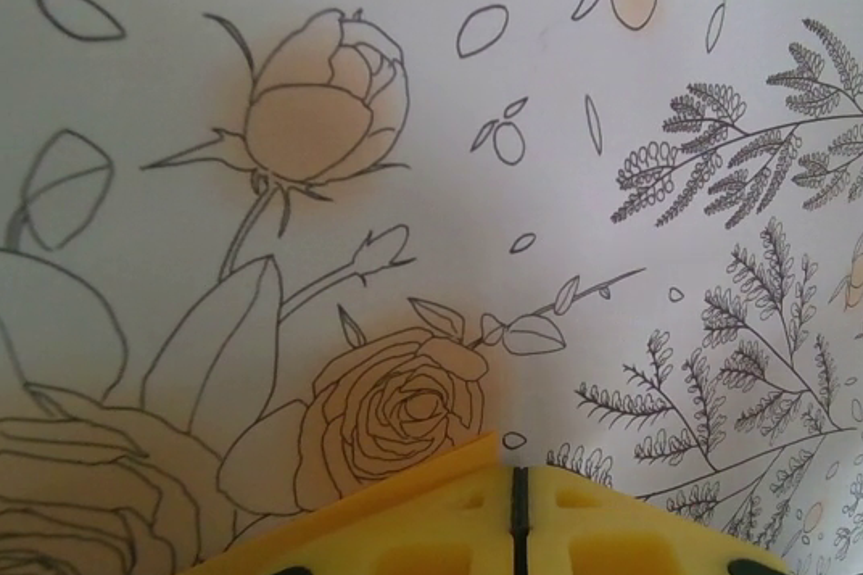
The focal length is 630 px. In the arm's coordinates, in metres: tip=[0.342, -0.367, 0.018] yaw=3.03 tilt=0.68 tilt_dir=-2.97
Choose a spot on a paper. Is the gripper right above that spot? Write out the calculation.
Paper: pixel (622, 174)
Going straight down, the gripper lands at: (512, 488)
Error right in the picture ~ 0.020 m
Error up in the picture ~ 0.046 m
Picture right, in the arm's axes = (cos(yaw), sin(yaw)) = (cos(3.03), sin(3.03)) = (-0.994, 0.111)
Picture up, in the arm's axes = (-sin(yaw), cos(yaw)) = (-0.111, -0.994)
Move = error right * picture right + error up * picture up = 0.020 * (-0.994, 0.111) + 0.046 * (-0.111, -0.994) = (-0.025, -0.044) m
Target = tip + move = (0.342, -0.367) + (-0.025, -0.044) = (0.317, -0.411) m
Distance to move = sqrt((-0.025)**2 + (-0.044)**2) = 0.051 m
Lined up (within 0.02 m)? 0.051 >= 0.02, so no
